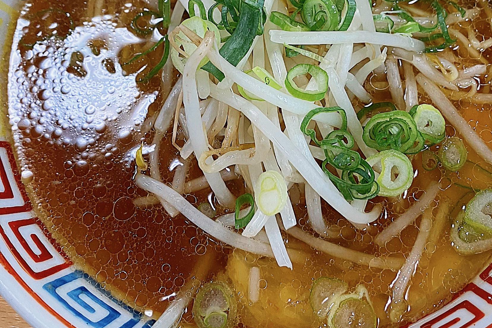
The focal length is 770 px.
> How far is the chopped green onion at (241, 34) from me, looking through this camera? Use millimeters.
It's roughly 230 mm from the lens.
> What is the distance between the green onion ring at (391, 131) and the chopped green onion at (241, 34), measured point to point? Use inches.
approx 2.1 in
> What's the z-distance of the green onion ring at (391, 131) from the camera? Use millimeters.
Roughly 230 mm.
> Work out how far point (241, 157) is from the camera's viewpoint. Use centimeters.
About 23.2 cm from the camera.
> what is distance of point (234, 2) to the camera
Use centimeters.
Roughly 23.4 cm from the viewpoint.
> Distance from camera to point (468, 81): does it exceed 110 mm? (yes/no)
Yes
